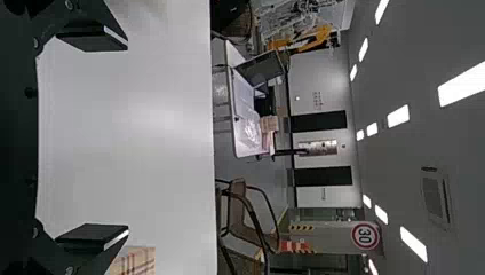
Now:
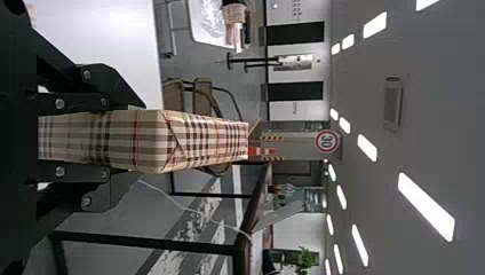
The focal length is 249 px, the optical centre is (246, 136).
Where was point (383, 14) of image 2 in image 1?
[405, 107]
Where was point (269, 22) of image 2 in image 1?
[293, 112]
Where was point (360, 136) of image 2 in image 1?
[403, 230]
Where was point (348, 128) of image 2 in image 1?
[385, 218]
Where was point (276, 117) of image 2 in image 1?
[304, 203]
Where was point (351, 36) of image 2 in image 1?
[375, 124]
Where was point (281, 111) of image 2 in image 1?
[310, 197]
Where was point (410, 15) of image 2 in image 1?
[434, 110]
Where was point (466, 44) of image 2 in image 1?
out of view
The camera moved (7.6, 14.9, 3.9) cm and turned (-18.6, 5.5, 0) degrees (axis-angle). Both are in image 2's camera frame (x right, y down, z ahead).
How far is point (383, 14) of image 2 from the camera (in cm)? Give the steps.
Match in image 1: (405, 107)
Lens distortion: small
Without the rotation = (405, 107) rotated by (18.6, -5.5, 0) degrees = (386, 23)
Parallax in y = 23 - 14 = 9 px, too small to triangulate
Depth by eye: about 425.2 cm
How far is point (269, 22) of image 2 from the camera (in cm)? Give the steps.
Match in image 1: (293, 112)
Lens distortion: small
Without the rotation = (293, 112) rotated by (18.6, -5.5, 0) degrees = (271, 26)
Parallax in y = 26 - 22 = 4 px, too small to triangulate
Depth by eye: about 950.0 cm
